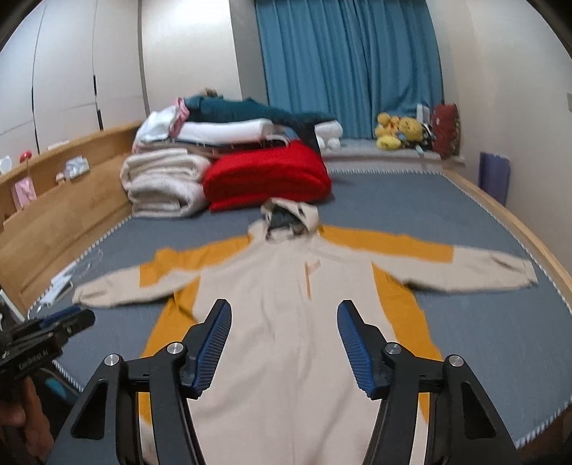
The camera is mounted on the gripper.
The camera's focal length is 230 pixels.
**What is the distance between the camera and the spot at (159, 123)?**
98.3 centimetres

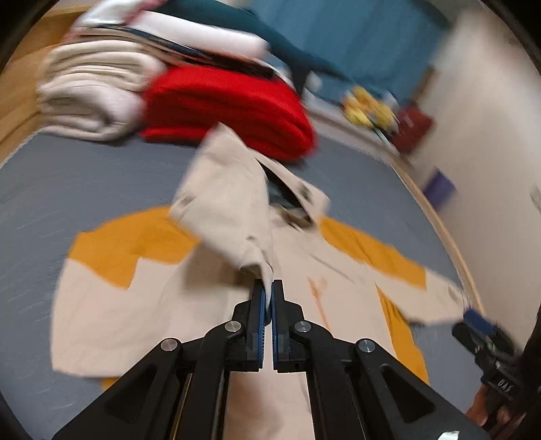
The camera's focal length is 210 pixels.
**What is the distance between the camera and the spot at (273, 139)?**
59.7 centimetres

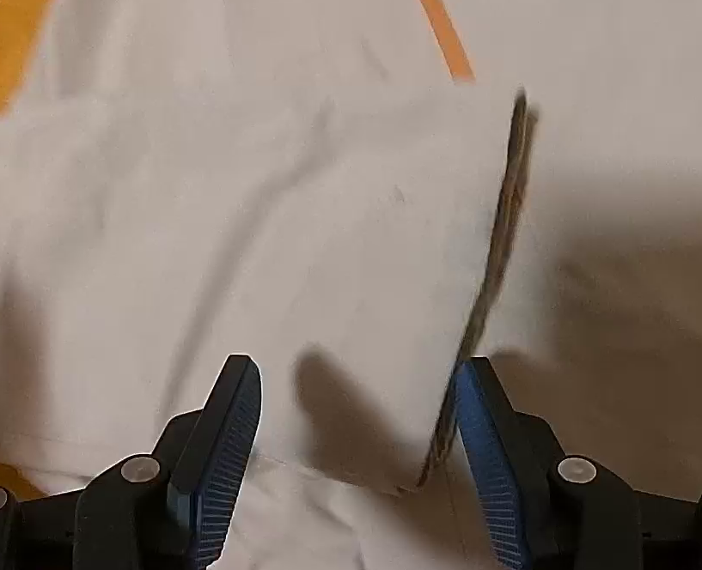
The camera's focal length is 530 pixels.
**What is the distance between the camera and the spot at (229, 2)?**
18.2 centimetres

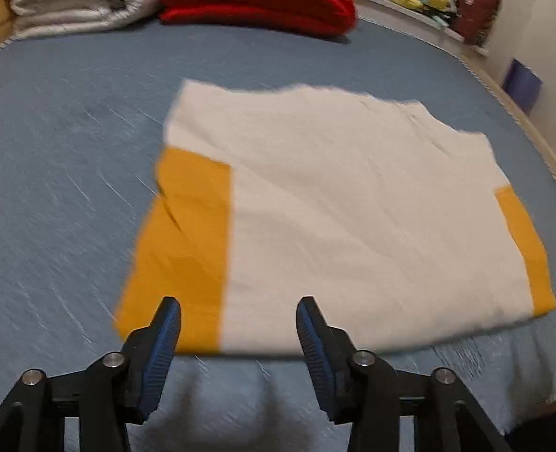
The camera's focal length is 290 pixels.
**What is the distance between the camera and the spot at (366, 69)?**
65.7 centimetres

